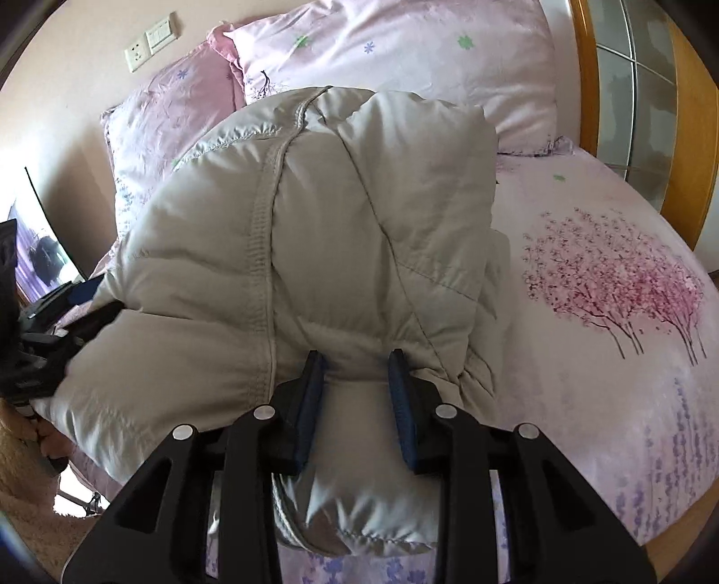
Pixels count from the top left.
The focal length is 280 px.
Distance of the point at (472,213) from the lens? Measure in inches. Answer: Roughly 4.5in.
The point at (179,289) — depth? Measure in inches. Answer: Roughly 4.4in.
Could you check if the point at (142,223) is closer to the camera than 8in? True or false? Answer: True.
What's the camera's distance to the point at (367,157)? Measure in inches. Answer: Roughly 4.5in.
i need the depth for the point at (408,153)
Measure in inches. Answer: Roughly 4.4in.
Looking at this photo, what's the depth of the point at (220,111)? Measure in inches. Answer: Roughly 15.9in.
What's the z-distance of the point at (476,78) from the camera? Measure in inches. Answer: Roughly 10.7in.
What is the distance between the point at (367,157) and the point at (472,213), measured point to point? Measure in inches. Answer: Roughly 2.1in.
